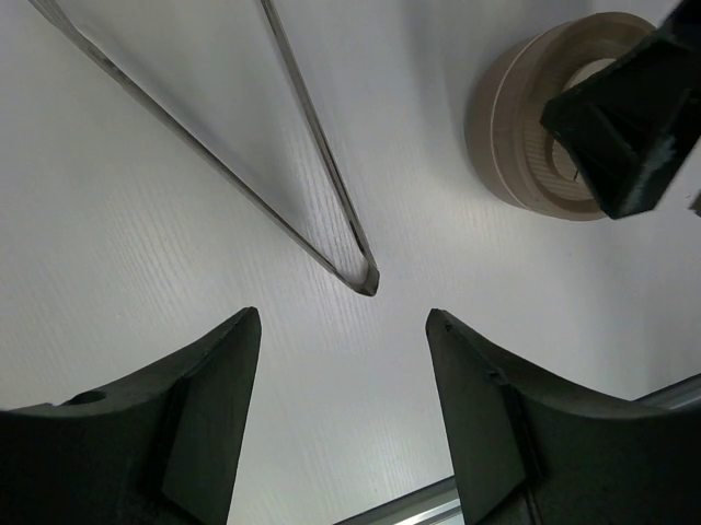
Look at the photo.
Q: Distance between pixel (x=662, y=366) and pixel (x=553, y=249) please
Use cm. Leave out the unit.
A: 18.6
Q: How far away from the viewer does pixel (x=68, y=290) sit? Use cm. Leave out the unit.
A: 25.8
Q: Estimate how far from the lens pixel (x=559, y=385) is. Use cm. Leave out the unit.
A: 8.3
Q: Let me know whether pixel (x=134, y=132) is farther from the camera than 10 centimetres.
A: yes
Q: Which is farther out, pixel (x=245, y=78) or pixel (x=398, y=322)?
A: pixel (x=398, y=322)
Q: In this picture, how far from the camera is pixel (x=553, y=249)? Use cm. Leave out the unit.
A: 33.5
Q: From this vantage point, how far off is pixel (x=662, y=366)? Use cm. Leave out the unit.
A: 40.1
